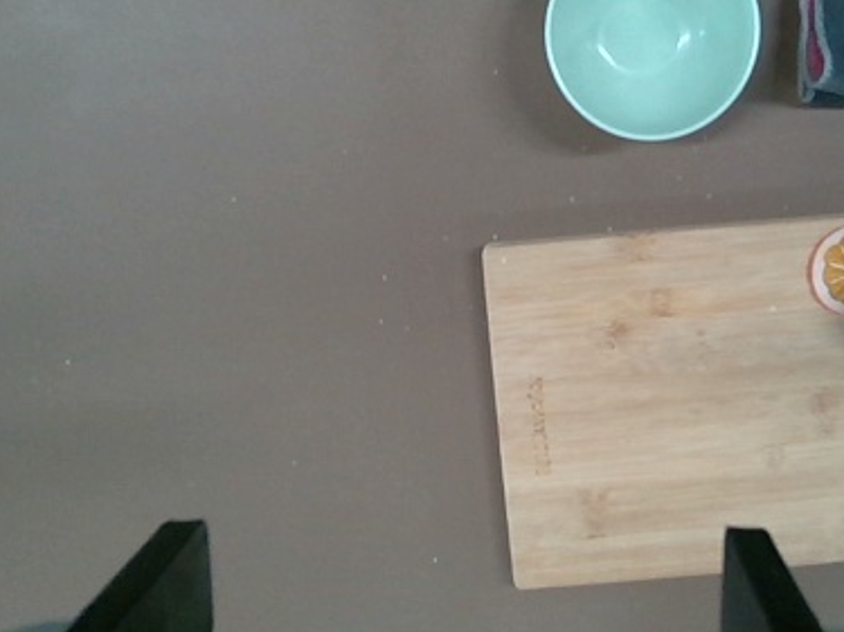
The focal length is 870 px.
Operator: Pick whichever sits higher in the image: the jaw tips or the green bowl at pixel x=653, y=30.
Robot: The green bowl at pixel x=653, y=30.
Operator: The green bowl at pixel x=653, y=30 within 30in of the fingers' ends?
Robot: Yep.
